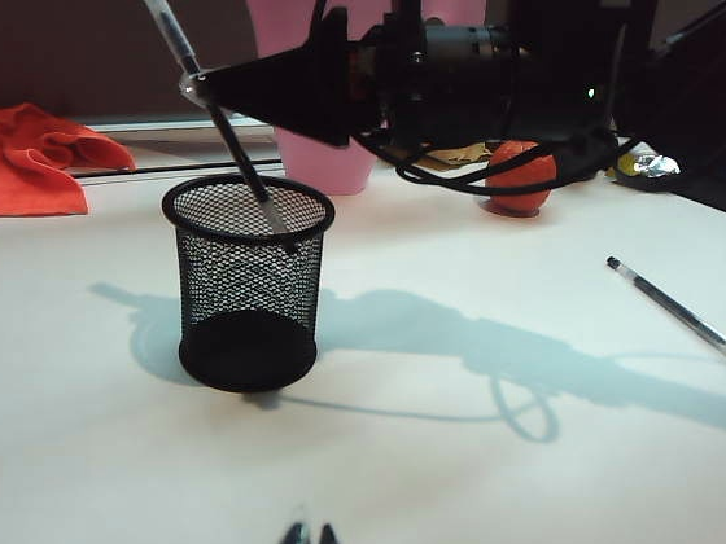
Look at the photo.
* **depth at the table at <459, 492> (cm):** 29.2
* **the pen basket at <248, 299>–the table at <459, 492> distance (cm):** 14.6
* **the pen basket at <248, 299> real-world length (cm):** 12.1
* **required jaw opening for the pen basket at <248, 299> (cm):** 7.5
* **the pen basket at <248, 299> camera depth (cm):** 31.1
